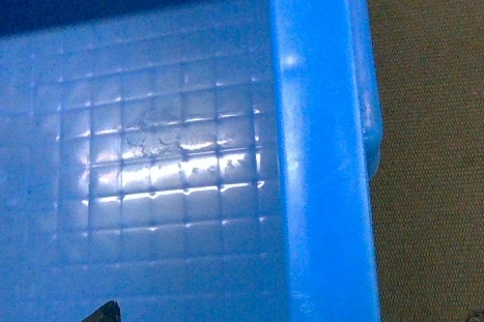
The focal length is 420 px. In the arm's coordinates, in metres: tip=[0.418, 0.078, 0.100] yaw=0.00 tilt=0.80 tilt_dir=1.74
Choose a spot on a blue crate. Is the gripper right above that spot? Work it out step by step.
Blue crate: pixel (168, 158)
Going straight down, the gripper lands at: (291, 312)
Error right in the picture: about -0.086 m
Error up in the picture: about 0.097 m
Picture right, in the arm's axes = (cos(yaw), sin(yaw)) = (cos(0.00), sin(0.00)) = (1.000, 0.000)
Picture up, in the arm's axes = (-sin(yaw), cos(yaw)) = (0.000, 1.000)
Move = error right * picture right + error up * picture up = -0.086 * (1.000, 0.000) + 0.097 * (0.000, 1.000) = (-0.086, 0.097) m
New position = tip + move = (0.418, 0.078) + (-0.086, 0.097) = (0.332, 0.175) m
Distance to move = sqrt((-0.086)^2 + 0.097^2) = 0.130 m
Lined up (within 0.02 m)? 0.130 >= 0.02, so no
